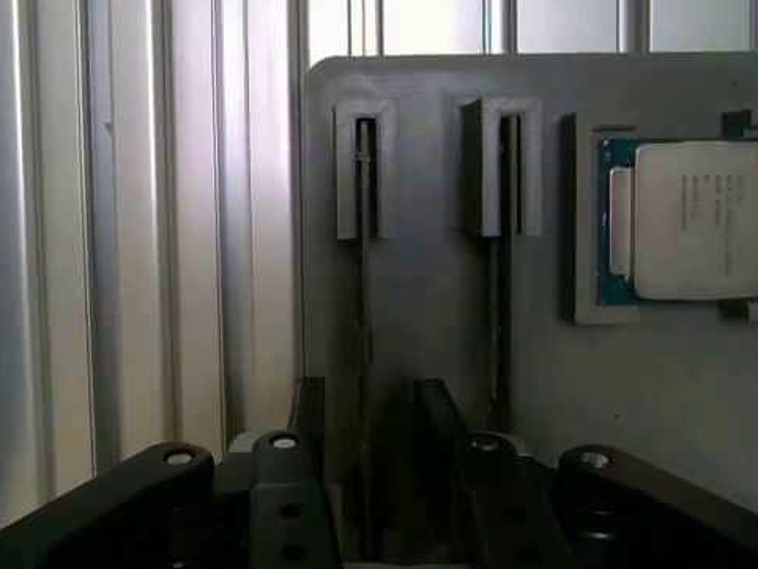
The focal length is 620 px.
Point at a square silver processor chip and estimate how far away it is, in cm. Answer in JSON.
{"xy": [705, 199], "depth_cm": 16.3}
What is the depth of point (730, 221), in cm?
16.3
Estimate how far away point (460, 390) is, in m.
0.179
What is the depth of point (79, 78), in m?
0.185
